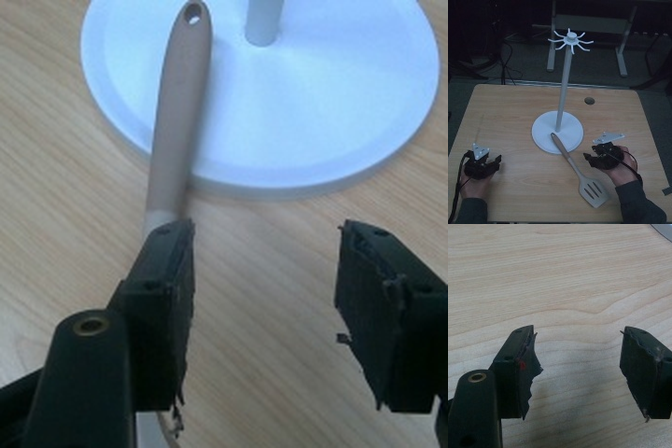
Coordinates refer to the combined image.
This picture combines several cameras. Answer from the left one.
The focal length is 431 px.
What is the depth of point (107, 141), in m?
0.233
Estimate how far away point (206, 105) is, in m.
0.233
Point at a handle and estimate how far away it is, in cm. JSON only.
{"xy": [176, 119], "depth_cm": 20.3}
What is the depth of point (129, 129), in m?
0.224
